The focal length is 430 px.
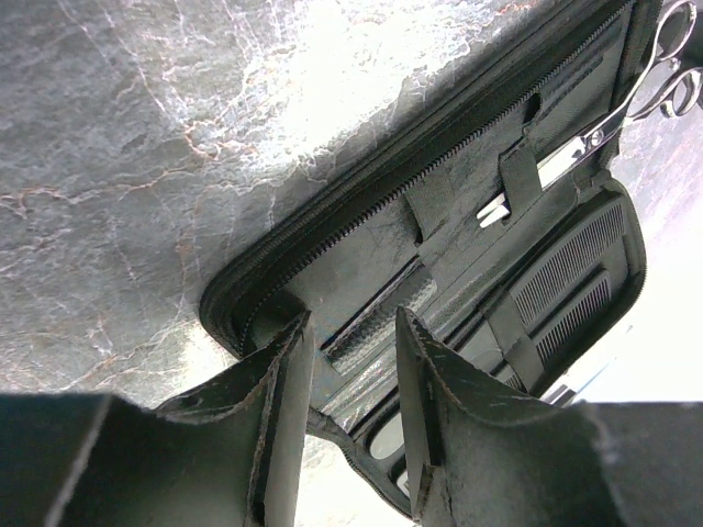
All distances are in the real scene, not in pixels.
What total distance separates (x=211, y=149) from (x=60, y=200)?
0.110ft

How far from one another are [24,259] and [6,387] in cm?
3.5

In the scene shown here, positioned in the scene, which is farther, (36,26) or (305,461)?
(305,461)

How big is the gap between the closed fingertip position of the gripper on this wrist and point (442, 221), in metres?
0.054

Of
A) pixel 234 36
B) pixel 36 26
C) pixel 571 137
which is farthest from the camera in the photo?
pixel 571 137

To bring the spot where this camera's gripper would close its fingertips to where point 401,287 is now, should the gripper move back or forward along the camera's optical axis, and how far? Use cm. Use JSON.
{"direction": "forward", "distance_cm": 2.5}

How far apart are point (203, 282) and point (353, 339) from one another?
69 millimetres

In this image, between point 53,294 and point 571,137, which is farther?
point 571,137

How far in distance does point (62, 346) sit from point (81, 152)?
0.050m

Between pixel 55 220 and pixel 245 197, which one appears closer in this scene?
pixel 55 220

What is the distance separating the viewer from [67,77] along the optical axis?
0.079 meters

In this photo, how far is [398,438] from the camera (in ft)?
0.767

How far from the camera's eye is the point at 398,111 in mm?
136

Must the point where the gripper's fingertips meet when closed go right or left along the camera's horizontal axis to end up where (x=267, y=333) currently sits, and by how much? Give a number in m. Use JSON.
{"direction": "left", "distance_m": 0.027}

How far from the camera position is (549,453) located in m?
0.037

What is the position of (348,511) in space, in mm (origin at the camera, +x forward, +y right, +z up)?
(300, -6, -172)

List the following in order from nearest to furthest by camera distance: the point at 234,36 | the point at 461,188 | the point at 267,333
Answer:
the point at 234,36 → the point at 267,333 → the point at 461,188

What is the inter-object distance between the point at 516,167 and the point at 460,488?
152mm

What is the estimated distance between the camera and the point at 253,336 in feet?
0.434

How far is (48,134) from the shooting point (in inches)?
3.21

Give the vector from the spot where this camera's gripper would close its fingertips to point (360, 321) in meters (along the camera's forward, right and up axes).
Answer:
(0.021, 0.003, -0.004)

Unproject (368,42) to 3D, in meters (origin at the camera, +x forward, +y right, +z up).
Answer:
(0.116, 0.003, 0.061)

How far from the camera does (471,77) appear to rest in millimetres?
150

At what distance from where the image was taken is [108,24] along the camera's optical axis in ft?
0.259

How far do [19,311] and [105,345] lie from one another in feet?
0.075

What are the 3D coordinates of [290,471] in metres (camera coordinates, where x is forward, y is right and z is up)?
(0.098, -0.015, -0.047)

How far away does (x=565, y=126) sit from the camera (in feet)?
0.638
